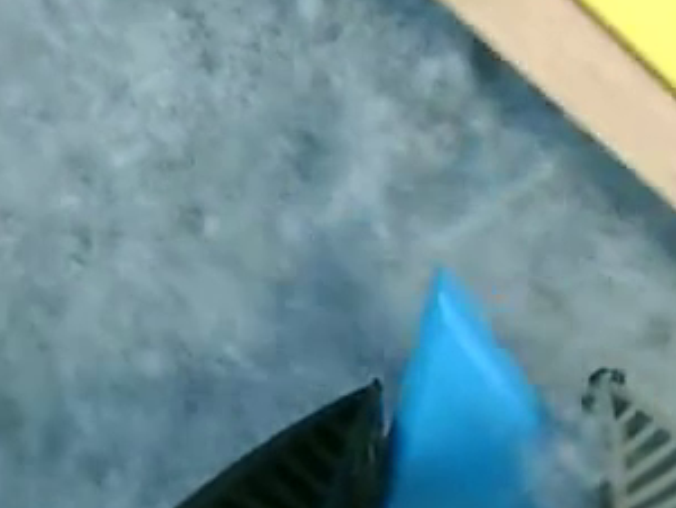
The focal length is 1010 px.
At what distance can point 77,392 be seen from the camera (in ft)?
0.488

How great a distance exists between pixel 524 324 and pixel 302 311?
0.101ft

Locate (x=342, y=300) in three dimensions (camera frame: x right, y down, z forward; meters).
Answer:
(0.001, 0.006, 0.140)

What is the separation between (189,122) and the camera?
0.128m

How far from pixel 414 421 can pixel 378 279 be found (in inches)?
0.85

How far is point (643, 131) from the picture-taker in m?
0.115

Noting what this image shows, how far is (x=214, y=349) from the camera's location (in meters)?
0.144

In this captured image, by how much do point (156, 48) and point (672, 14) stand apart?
0.197ft

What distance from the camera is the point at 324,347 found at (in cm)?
14.4

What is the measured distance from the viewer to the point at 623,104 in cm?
11.4

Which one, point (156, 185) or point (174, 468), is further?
point (174, 468)

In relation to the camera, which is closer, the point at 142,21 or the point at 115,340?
the point at 142,21

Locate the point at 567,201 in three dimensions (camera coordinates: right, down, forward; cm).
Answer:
(3.0, -0.7, 13.1)

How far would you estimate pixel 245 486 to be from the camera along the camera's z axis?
10.7 cm

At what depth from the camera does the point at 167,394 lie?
149mm

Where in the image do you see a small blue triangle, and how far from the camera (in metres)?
(452, 477), 0.126 metres
